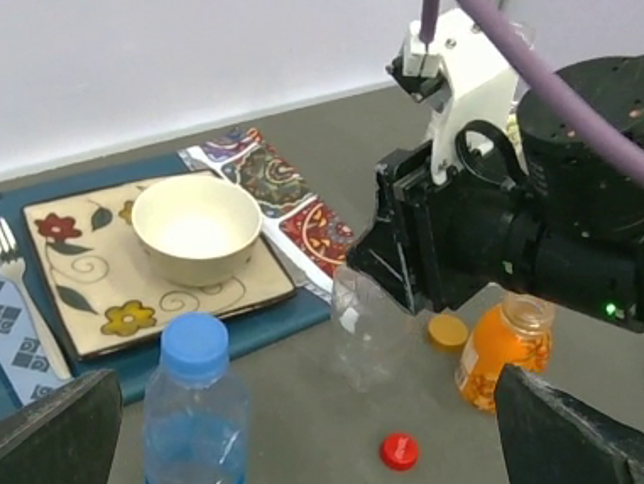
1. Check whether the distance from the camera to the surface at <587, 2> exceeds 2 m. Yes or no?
No.
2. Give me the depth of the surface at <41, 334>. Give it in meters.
About 0.560 m.
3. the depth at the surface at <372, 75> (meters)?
About 1.014 m.
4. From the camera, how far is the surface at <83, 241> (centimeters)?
About 64.1 cm.
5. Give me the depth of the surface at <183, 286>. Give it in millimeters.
About 610 mm.
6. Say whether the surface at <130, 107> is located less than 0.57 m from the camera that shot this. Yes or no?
No.
